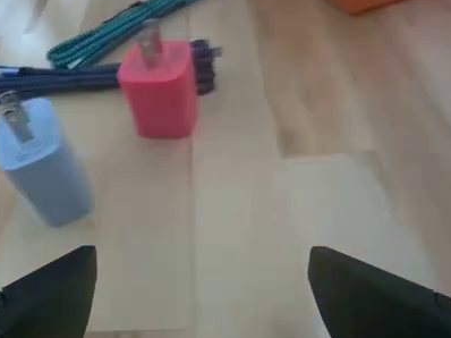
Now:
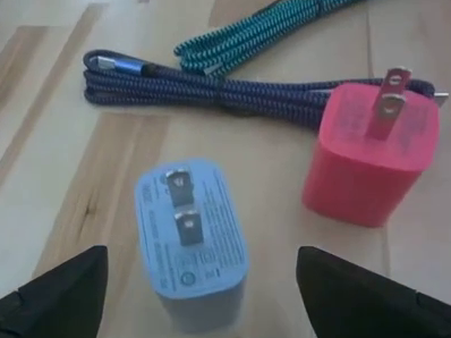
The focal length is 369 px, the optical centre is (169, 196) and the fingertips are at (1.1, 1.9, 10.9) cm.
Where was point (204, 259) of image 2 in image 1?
[34, 146]
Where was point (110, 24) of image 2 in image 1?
[3, 52]
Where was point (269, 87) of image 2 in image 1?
[113, 65]
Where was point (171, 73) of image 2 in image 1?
[43, 69]
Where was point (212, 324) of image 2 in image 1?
[69, 214]
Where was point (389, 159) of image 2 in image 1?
[161, 76]
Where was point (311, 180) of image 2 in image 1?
[133, 112]
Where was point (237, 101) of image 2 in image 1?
[92, 79]
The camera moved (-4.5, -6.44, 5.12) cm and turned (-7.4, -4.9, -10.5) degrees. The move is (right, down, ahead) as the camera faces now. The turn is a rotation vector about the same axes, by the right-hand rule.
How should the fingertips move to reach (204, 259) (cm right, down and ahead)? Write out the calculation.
In image 1: (34, 146)
Lens distortion: small
Corrected for the turn = (34, 146) rotated by (7.4, 4.9, 10.5) degrees = (81, 77)
Disparity in y = 77 - 259 = -182 px
Pixels from centre = 77 - 196 = -119 px
Depth = (focal length * move down - pixels from centre * move ahead) / disparity = (369 * (-6.44) - (-119) * 5.12) / (-182) = (-2376.36 - (-609.28)) / (-182) = -1767.08 / (-182) = 9.7 cm
Right of the camera = (x - centre x) * depth / focal length = (204 - 169) * 9.7 / 369 = 0.9 cm
Down from the camera = (y - centre y) * depth / focal length = (259 - 196) * 9.7 / 369 = 1.7 cm
Offset = (right, down, depth) - fingertips = (0.9, 1.7, 9.7) - (1.1, 1.9, 10.9) = (-0.2, -0.2, -1.2) cm
Between the fingers? yes
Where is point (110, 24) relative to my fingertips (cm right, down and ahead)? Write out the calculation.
In image 1: (3, 52)
Lens distortion: small
Corrected for the turn = (3, 52) rotated by (7.4, 4.9, 10.5) degrees = (64, -27)
Disparity in y = -27 - 24 = -51 px
Pixels from centre = -27 - 196 = -223 px
Depth = (focal length * move down - pixels from centre * move ahead) / disparity = (369 * (-6.44) - (-223) * 5.12) / (-51) = (-2376.36 - (-1141.76)) / (-51) = -1234.6 / (-51) = 24.2 cm
Right of the camera = (x - centre x) * depth / focal length = (110 - 169) * 24.2 / 369 = -3.9 cm
Down from the camera = (y - centre y) * depth / focal length = (24 - 196) * 24.2 / 369 = -11.3 cm
Offset = (right, down, depth) - fingertips = (-3.9, -11.3, 24.2) - (1.1, 1.9, 10.9) = (-5.0, -13.2, 13.3) cm
Between the fingers? no
